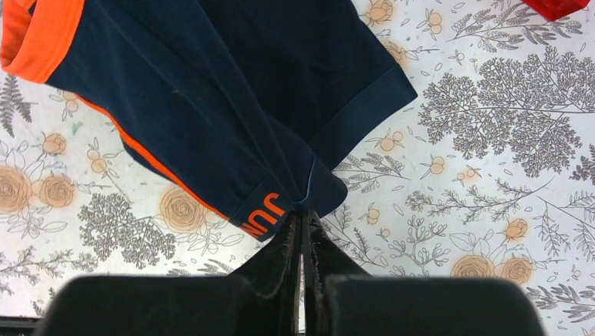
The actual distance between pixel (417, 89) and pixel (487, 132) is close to seven centimetres.
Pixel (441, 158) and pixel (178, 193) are twenty-two centimetres apart.
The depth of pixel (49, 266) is twenty-nine centimetres.
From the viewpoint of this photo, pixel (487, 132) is twenty-eight centimetres away.
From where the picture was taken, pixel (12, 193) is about twenty-eight centimetres away.
